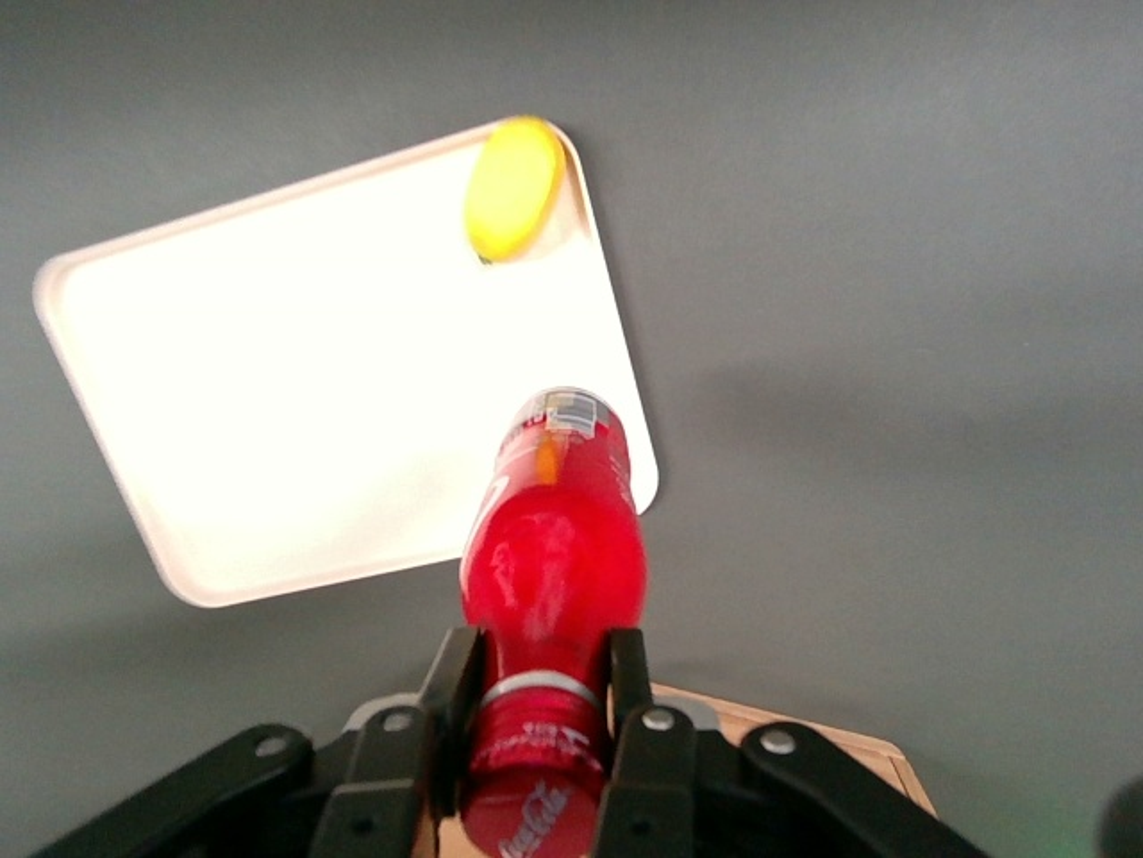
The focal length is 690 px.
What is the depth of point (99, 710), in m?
0.536
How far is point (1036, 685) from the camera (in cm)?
49.0
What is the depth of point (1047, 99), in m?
0.383
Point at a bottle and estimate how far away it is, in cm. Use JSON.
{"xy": [550, 556], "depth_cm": 16.3}
